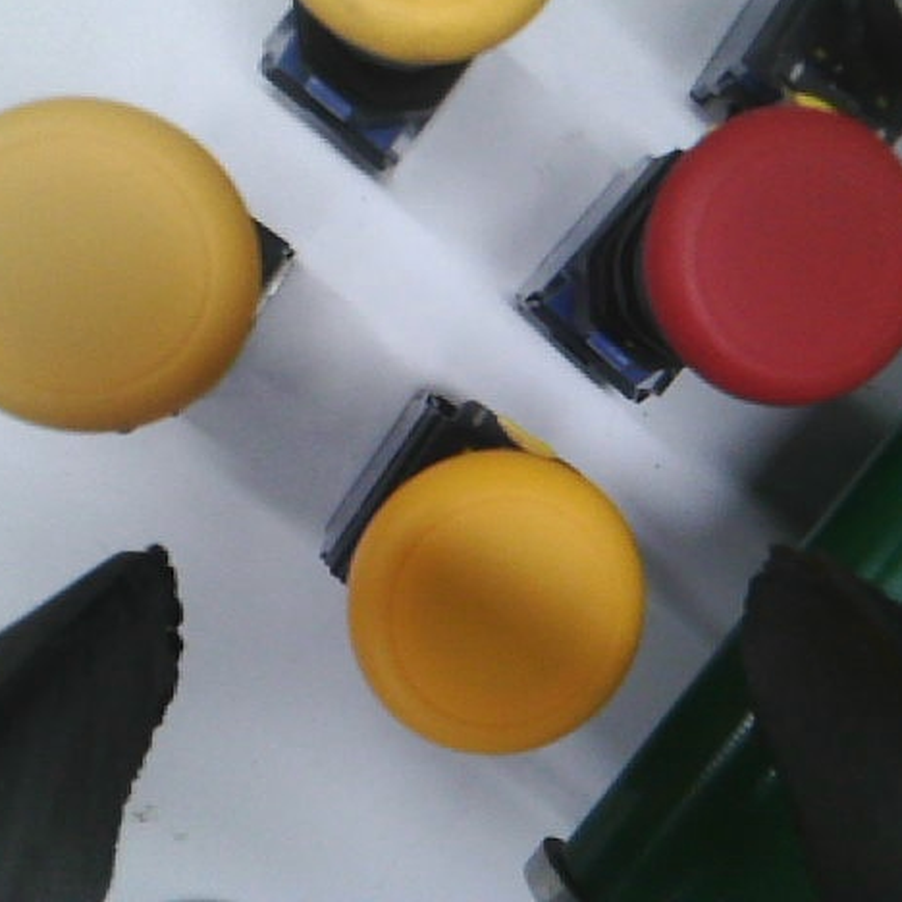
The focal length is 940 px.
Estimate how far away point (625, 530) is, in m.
0.120
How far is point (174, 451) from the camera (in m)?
0.183
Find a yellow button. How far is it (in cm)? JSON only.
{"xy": [87, 255], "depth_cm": 10.7}
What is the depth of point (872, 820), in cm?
8.7
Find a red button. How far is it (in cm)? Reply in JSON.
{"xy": [789, 238], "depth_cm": 12.0}
